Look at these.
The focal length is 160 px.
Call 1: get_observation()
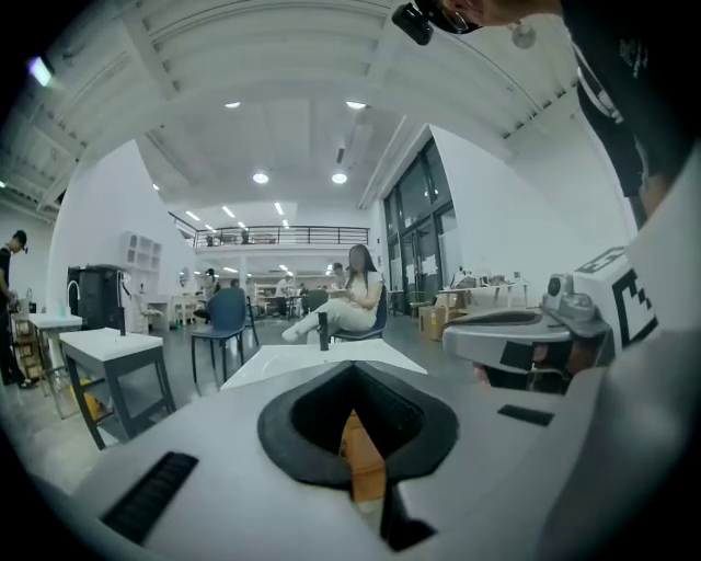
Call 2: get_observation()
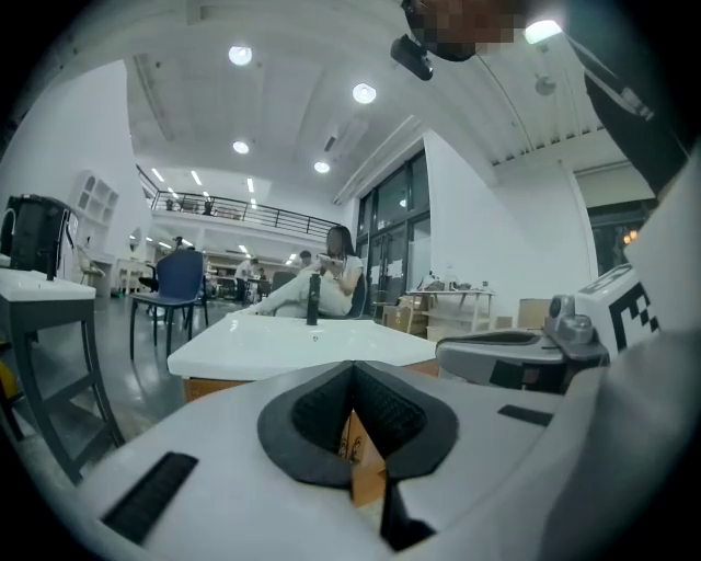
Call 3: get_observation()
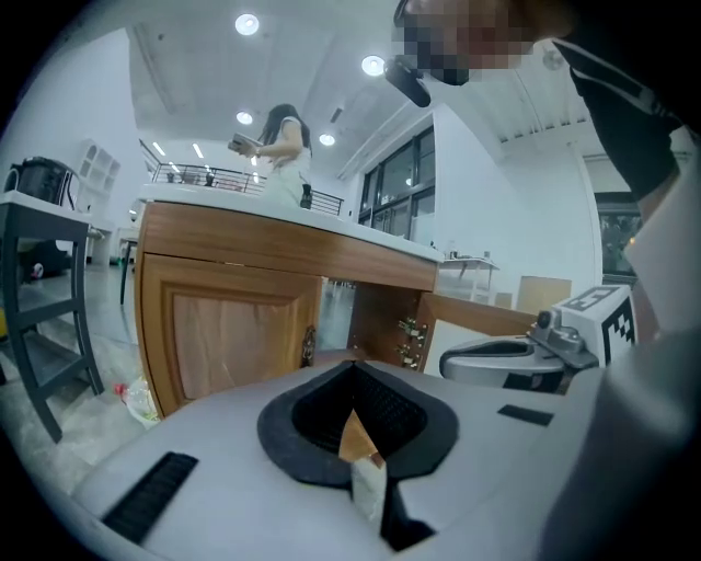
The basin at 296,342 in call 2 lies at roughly 0.37m from the camera.
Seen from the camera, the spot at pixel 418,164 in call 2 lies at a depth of 3.64m.
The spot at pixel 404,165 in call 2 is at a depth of 3.96m.
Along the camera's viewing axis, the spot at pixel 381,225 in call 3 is 4.61m out.
